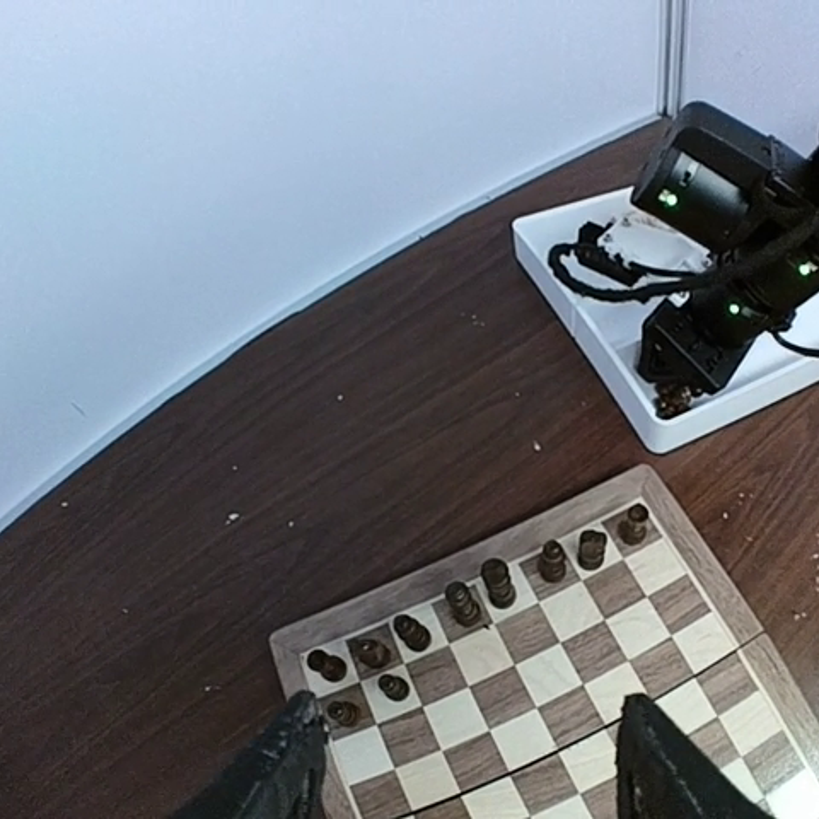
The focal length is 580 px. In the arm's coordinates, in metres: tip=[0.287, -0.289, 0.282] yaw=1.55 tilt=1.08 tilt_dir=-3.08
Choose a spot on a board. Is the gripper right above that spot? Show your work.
Board: pixel (502, 729)
Where the gripper would land: (532, 774)
Offset right in the image ≈ -0.018 m
Offset up in the image ≈ 0.028 m
Image right, in the arm's axes = (cos(yaw), sin(yaw)) = (cos(1.55), sin(1.55)) = (0.021, 1.000)
Image up, in the arm's axes = (-sin(yaw), cos(yaw)) = (-1.000, 0.021)
Move = offset right · image right + offset up · image up = -0.018 · (0.021, 1.000) + 0.028 · (-1.000, 0.021) = (-0.028, -0.017) m
Target = tip + move = (0.287, -0.289) + (-0.028, -0.017) = (0.259, -0.306) m
Distance to move = √((-0.028)² + (-0.017)²) = 0.033 m
Lined up (within 0.02 m)? 0.033 ≥ 0.02, so no
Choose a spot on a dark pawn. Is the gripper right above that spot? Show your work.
Dark pawn: pixel (493, 570)
Where the gripper would land: (532, 774)
Offset right in the image ≈ -0.015 m
Offset up in the image ≈ 0.109 m
Image right, in the arm's axes = (cos(yaw), sin(yaw)) = (cos(1.55), sin(1.55)) = (0.021, 1.000)
Image up, in the arm's axes = (-sin(yaw), cos(yaw)) = (-1.000, 0.021)
Move = offset right · image right + offset up · image up = -0.015 · (0.021, 1.000) + 0.109 · (-1.000, 0.021) = (-0.109, -0.013) m
Target = tip + move = (0.287, -0.289) + (-0.109, -0.013) = (0.178, -0.302) m
Distance to move = √((-0.109)² + (-0.013)²) = 0.110 m
Lined up (within 0.02 m)? 0.110 ≥ 0.02, so no
